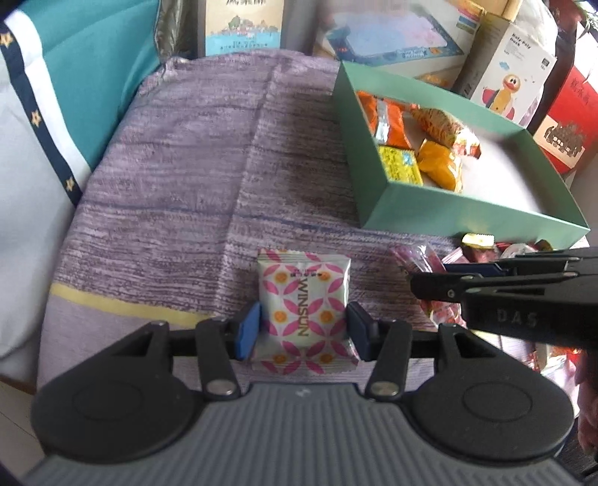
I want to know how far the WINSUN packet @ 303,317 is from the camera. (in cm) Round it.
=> roughly 14 centimetres
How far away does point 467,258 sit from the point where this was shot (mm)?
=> roughly 225 millimetres
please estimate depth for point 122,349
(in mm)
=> roughly 71 millimetres
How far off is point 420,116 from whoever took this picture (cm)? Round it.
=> roughly 34 centimetres
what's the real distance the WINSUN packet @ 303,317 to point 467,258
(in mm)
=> roughly 176 millimetres
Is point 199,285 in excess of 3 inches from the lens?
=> yes
